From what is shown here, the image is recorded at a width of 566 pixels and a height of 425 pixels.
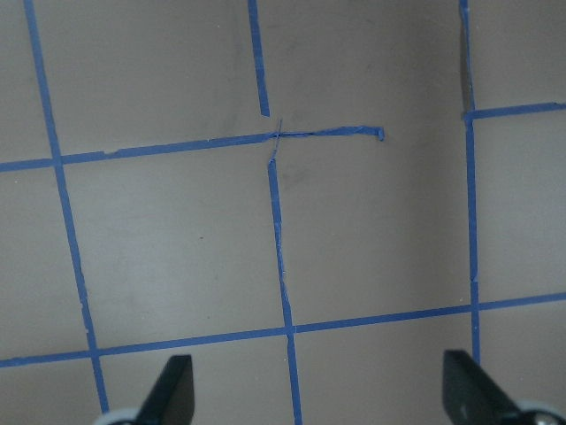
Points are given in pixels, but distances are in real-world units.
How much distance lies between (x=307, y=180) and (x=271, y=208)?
5.5cm

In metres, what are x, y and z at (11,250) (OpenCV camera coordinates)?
(-0.332, 0.048, 0.489)

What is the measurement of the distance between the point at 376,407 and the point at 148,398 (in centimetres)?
50.1

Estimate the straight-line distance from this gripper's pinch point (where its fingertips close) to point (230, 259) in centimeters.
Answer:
35.2

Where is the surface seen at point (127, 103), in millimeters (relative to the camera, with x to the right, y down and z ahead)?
(-183, -122, 466)

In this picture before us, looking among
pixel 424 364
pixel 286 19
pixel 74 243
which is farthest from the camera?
pixel 424 364

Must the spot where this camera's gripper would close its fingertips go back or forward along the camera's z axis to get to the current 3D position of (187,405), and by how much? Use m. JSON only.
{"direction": "back", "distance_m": 0.024}

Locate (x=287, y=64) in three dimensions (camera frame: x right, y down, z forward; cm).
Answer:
(0.0, -16.6, 46.6)

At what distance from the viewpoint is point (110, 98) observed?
464 millimetres

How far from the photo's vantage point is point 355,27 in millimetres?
462

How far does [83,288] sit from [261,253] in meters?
0.22

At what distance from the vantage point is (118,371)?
0.52 metres

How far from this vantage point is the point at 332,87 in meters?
0.47

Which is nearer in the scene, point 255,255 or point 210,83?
point 210,83

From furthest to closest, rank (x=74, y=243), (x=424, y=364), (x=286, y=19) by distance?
1. (x=424, y=364)
2. (x=74, y=243)
3. (x=286, y=19)

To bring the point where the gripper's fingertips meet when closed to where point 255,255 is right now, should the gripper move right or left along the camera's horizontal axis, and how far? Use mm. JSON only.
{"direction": "left", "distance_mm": 51}

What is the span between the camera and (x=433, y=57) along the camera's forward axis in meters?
0.47

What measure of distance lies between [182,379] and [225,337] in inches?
16.00

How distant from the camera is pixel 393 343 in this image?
528 mm

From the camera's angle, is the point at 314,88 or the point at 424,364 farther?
the point at 424,364

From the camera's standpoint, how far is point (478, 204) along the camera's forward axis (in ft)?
1.65

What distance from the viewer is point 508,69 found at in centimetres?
47.7

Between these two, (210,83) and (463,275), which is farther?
(463,275)

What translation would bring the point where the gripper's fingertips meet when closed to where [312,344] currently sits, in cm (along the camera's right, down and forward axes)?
(2.0, 11.3, 36.4)

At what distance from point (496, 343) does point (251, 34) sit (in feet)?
1.62

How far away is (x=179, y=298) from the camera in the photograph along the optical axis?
50.8cm

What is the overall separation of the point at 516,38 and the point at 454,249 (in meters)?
0.26
